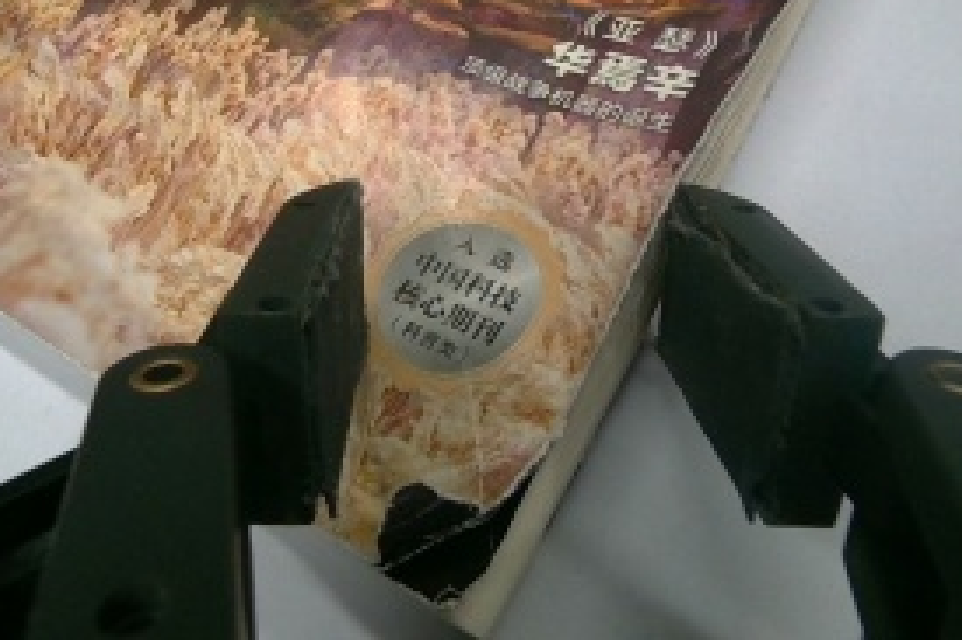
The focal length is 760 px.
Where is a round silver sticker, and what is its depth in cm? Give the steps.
Pixel: (463, 281)
Edges: (401, 352), (515, 238)
Apparent size = sqrt((515 - 401)^2 + (352 - 238)^2) = 161 px
True size ≈ 2.0 cm
Depth = focal length * true size / apparent size = 760 * 2.0 / 161 = 9.4 cm
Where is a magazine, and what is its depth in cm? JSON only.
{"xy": [239, 1], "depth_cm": 13.6}
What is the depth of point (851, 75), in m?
0.130
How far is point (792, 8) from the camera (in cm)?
11.3
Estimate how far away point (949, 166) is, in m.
0.120
